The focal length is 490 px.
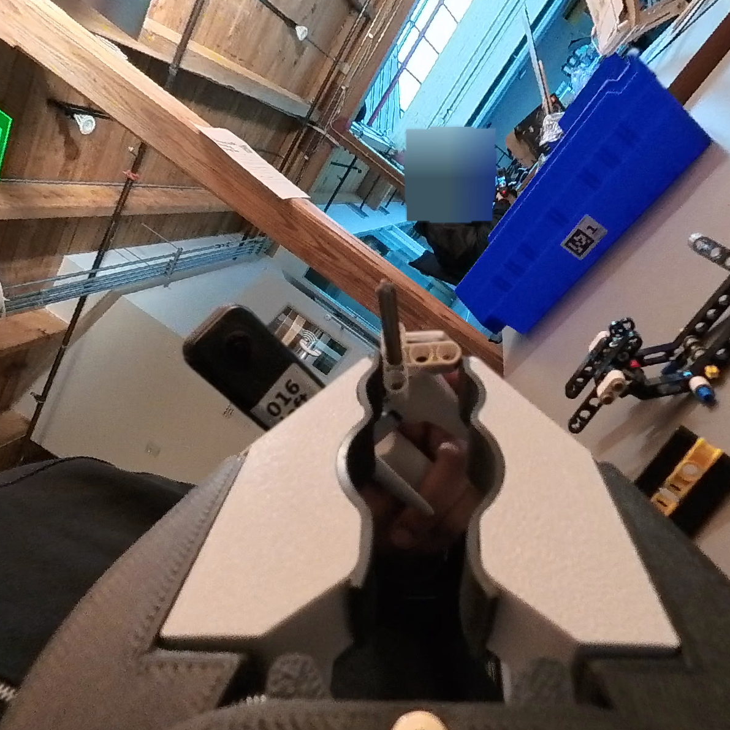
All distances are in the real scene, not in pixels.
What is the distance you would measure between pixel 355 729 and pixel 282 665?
1.3 centimetres

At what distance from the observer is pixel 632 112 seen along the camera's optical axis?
1.456 ft

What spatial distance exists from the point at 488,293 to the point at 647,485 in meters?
0.43

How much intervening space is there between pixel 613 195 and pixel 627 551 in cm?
49.9

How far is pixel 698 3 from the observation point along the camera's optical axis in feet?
3.32

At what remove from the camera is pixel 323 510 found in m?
0.08

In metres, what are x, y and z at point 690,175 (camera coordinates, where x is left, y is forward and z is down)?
(-0.295, 0.424, -0.167)

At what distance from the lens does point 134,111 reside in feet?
6.88

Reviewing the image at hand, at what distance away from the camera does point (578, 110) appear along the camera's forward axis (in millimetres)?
1726

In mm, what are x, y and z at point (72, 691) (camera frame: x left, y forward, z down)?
(33, 59, 39)

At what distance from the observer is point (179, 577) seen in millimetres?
73

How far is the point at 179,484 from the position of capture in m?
0.41

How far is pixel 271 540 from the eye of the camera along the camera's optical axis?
0.252 ft

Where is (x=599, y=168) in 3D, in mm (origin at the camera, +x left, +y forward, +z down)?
(-232, 472, -187)

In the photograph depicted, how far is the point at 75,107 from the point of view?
3497 mm
